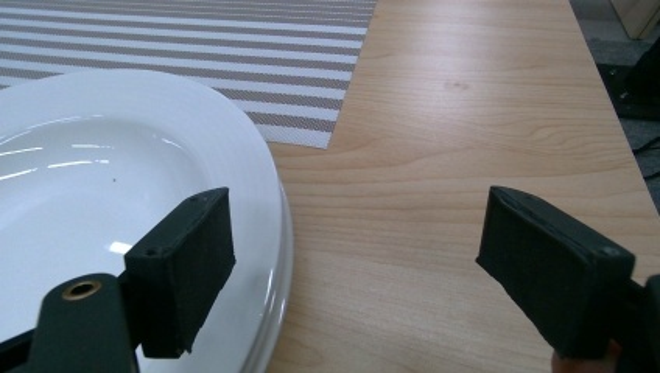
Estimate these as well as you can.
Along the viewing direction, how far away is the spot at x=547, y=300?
approx. 7.2 cm

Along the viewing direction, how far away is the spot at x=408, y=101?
approx. 23.7 cm

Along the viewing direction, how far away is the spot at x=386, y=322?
approx. 14.9 cm

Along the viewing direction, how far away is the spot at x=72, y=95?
approx. 17.4 cm

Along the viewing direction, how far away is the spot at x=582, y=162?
approx. 19.5 cm

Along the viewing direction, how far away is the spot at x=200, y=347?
approx. 9.8 cm

